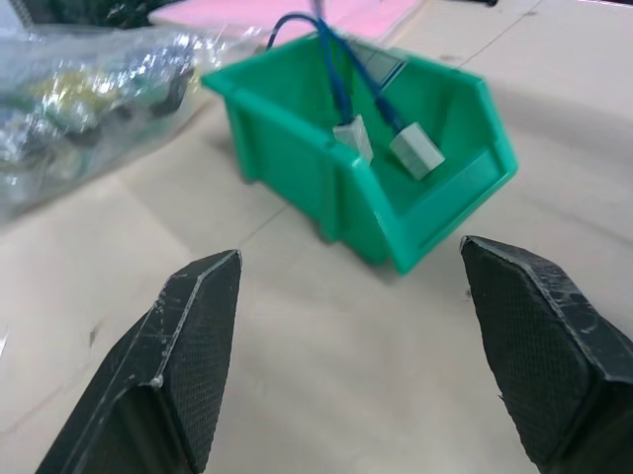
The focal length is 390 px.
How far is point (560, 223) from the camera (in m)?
0.242
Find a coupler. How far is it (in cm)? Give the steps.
Position in the image: (412, 153)
Edges: (400, 132), (431, 170)
Span in pixels = sqrt((431 - 400)**2 + (170 - 132)**2) = 49 px
Actual span ~ 3.3 cm
Depth = focal length * actual span / span in pixels = 390 * 3.3 / 49 = 26.3 cm
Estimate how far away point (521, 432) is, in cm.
7.3
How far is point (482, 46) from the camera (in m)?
0.432
